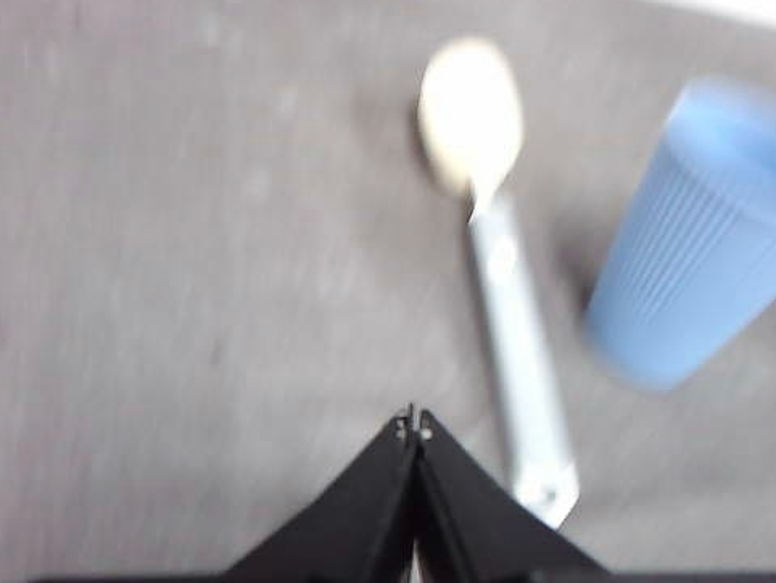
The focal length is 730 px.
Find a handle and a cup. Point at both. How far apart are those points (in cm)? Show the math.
Handle: pixel (541, 464), depth ≈ 27.5 cm
Cup: pixel (746, 197), depth ≈ 26.3 cm
Gap across the image ≈ 12.2 cm
Depth gap = 27.5 - 26.3 = 1.2 cm
Total distance = √(gap across the image² + depth gap²) = √(12.2² + 1.2²) = 12.3 cm
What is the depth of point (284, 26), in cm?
50.7
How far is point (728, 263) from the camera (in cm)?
28.1
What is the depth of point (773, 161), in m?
0.326
